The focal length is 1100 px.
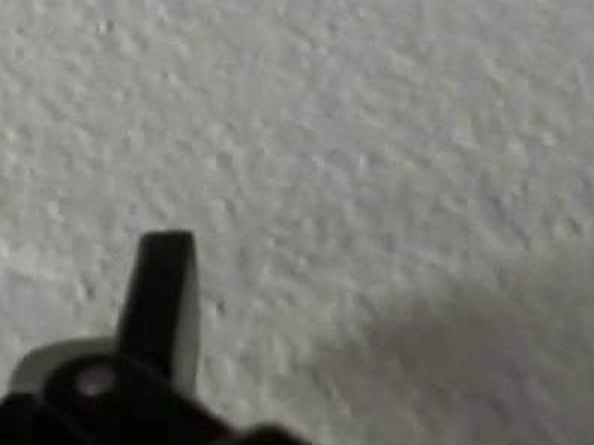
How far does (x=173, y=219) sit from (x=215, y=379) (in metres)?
0.034

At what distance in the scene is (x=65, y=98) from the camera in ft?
0.719

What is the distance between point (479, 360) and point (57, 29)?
0.113 metres

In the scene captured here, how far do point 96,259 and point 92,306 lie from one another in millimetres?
10

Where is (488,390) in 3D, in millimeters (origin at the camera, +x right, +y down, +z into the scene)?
(32, 28, 185)

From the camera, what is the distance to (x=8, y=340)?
18.3 cm

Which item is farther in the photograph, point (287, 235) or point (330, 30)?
point (330, 30)

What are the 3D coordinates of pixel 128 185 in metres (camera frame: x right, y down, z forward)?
(-0.032, -0.007, 0.207)

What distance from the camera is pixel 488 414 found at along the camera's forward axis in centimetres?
18.2

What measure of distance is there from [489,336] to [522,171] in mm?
41

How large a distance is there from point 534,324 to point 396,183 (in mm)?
38

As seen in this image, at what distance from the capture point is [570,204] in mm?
213

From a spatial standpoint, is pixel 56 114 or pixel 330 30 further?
pixel 330 30

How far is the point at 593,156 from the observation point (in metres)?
0.221

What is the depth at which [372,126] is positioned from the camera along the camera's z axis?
22.2 centimetres

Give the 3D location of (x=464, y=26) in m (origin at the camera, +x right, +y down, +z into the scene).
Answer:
(0.037, -0.044, 0.244)

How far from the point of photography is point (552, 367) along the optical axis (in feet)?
0.619

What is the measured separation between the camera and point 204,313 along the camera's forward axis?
190mm

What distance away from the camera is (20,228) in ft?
0.649
